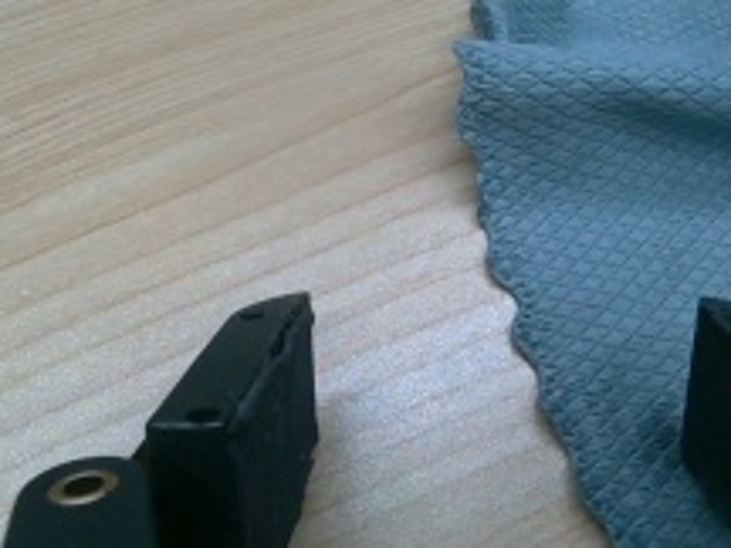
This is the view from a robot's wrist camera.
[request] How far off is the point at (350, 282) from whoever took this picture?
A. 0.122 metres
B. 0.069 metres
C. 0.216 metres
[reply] A
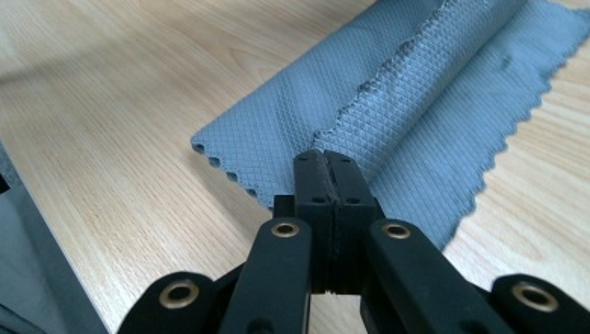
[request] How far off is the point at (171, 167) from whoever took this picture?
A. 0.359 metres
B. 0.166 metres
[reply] B
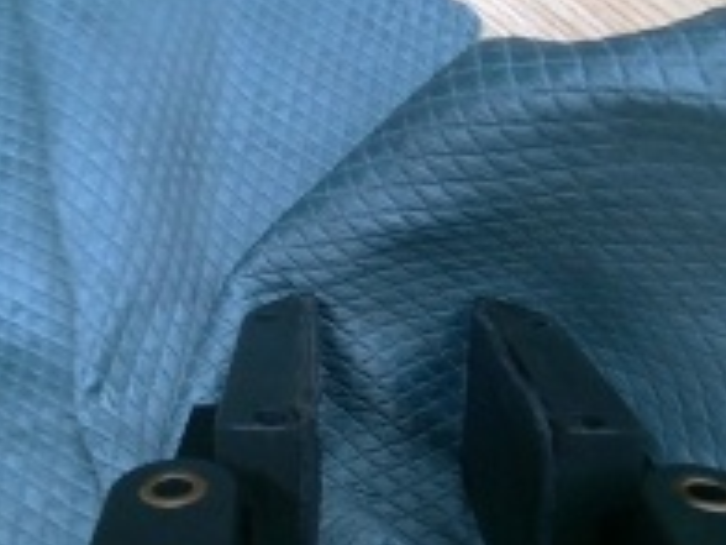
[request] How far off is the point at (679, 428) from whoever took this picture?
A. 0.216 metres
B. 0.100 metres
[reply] B
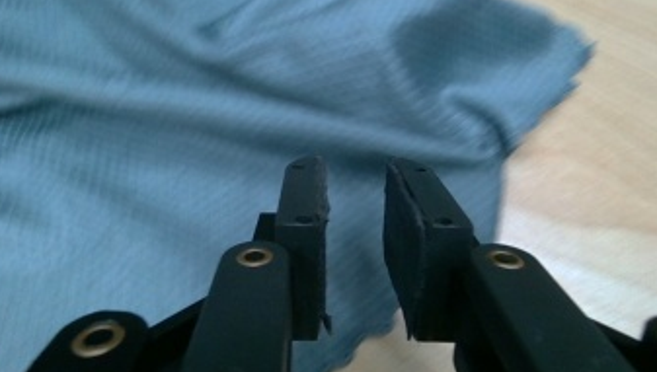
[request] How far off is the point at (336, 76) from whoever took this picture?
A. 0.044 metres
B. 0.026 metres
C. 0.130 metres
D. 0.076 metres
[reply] C
